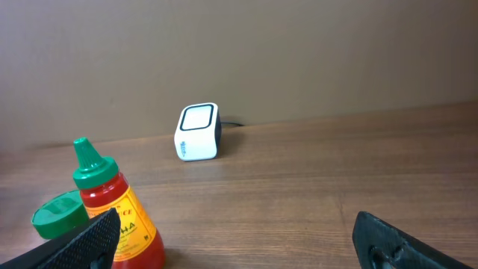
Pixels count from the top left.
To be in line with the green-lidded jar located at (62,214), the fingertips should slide 21.7 centimeters left.
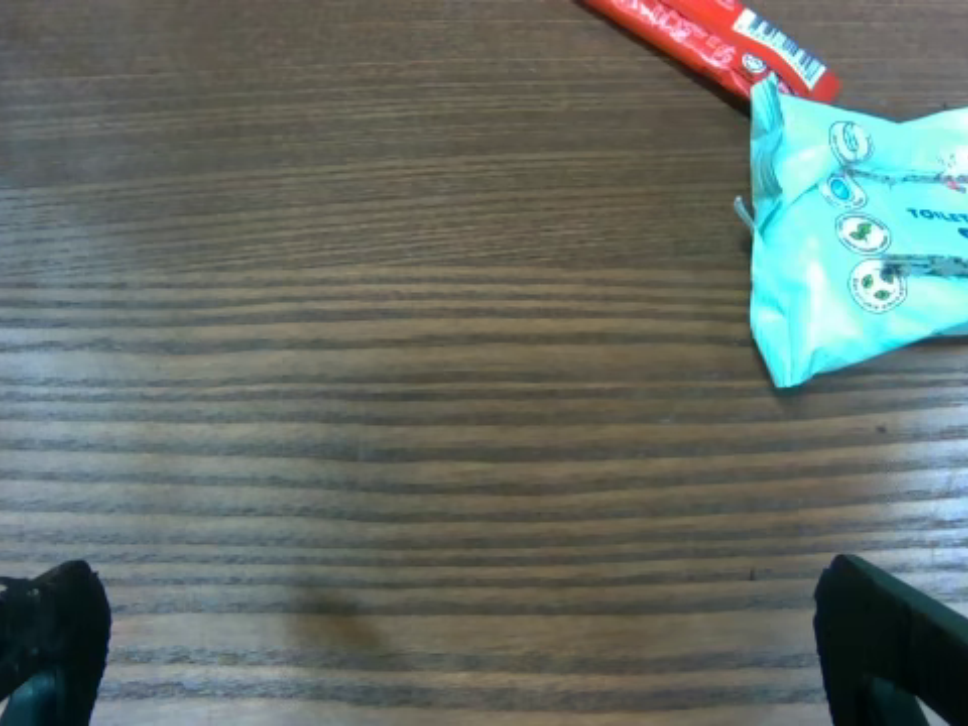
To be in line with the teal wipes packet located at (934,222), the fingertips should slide 12.3 centimeters right.
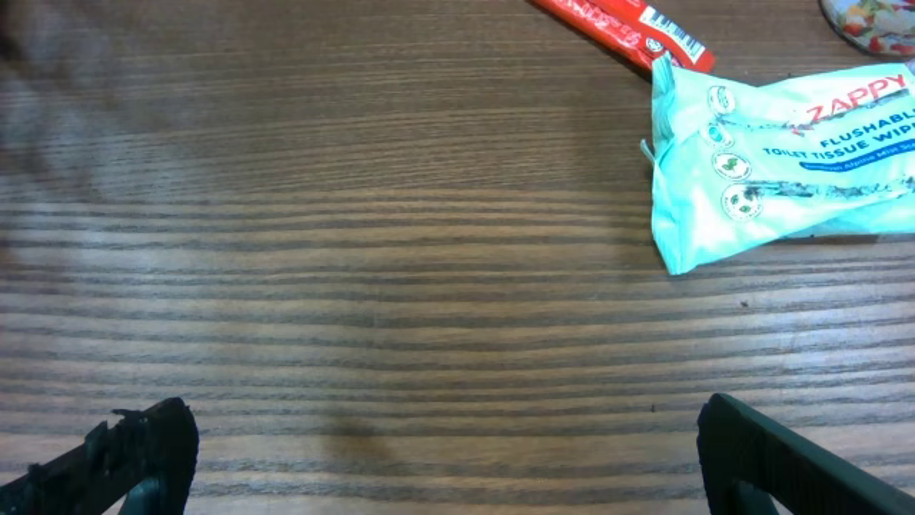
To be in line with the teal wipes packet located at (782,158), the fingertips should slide 12.3 centimeters right.
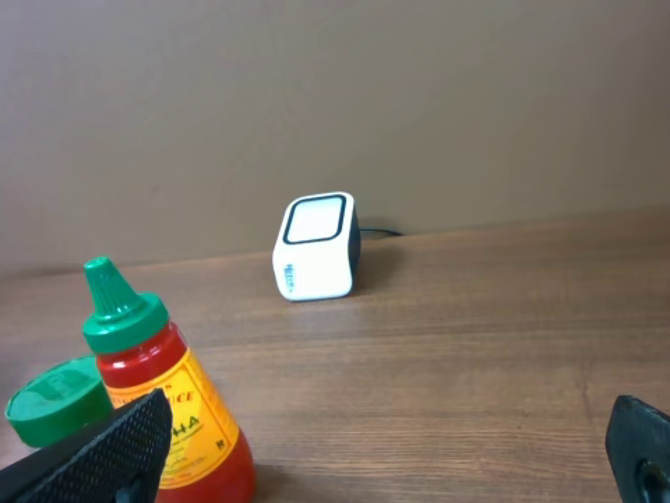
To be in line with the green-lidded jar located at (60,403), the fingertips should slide 21.6 centimeters left.
